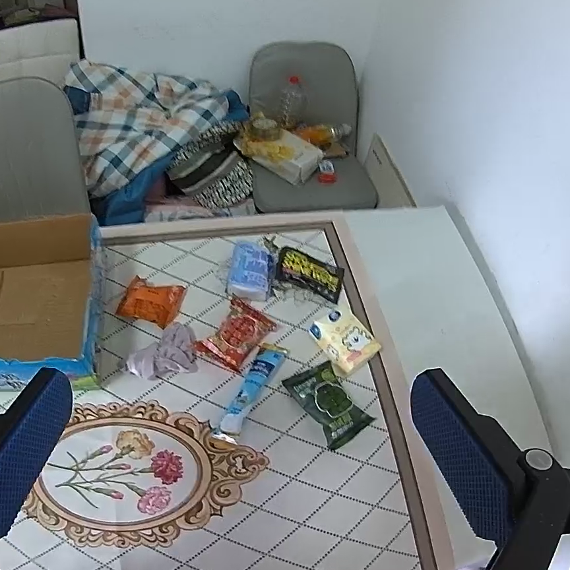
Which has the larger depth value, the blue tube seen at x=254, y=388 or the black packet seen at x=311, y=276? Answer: The black packet
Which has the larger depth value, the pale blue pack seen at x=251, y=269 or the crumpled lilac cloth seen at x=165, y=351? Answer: The pale blue pack
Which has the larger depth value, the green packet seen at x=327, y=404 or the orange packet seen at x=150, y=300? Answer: The orange packet
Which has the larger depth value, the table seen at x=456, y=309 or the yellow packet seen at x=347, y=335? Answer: The table
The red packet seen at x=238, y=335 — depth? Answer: Roughly 587mm
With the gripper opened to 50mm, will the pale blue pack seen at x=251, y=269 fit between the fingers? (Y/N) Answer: N
